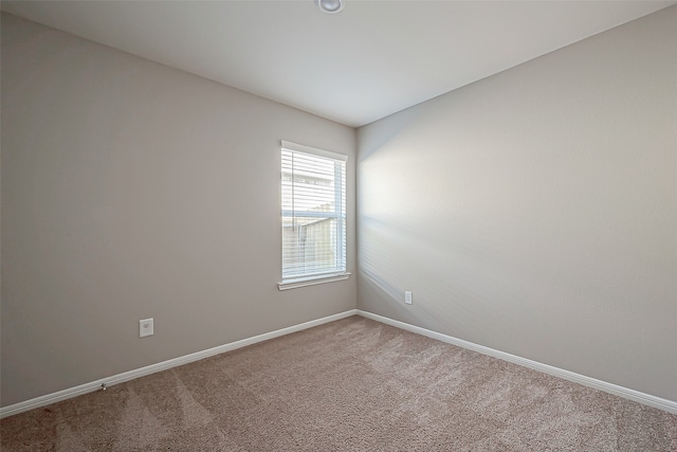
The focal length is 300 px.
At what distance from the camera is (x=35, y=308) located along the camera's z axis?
1.88 meters

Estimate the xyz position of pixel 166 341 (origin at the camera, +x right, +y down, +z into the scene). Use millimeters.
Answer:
(-1352, 907, 2389)

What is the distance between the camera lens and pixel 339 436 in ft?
5.27

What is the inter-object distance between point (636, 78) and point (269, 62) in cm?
248

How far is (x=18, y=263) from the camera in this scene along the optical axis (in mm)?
1830

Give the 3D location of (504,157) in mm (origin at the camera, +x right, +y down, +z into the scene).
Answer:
(1374, -571, 2521)

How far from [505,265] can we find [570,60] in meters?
1.56

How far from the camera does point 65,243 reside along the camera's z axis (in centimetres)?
198

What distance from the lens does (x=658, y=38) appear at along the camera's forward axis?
1.84 metres

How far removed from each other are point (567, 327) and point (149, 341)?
10.1ft

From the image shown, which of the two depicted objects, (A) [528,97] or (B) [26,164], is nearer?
(B) [26,164]

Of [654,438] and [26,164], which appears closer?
[654,438]

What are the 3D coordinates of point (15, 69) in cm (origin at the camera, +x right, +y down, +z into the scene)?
(-194, -94, 183)

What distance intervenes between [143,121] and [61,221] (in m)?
0.89

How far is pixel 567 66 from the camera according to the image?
2.18 m

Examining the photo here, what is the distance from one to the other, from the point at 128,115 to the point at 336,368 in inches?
96.5

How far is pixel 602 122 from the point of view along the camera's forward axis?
2.04m

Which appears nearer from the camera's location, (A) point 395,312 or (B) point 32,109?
(B) point 32,109

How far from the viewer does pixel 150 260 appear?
2312mm

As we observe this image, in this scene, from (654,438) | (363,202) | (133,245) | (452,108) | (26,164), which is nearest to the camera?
(654,438)

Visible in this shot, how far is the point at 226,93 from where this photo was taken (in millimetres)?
2725

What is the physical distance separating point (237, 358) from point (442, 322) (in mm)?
1902

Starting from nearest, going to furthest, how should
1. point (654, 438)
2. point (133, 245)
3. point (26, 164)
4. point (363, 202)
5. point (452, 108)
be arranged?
point (654, 438)
point (26, 164)
point (133, 245)
point (452, 108)
point (363, 202)
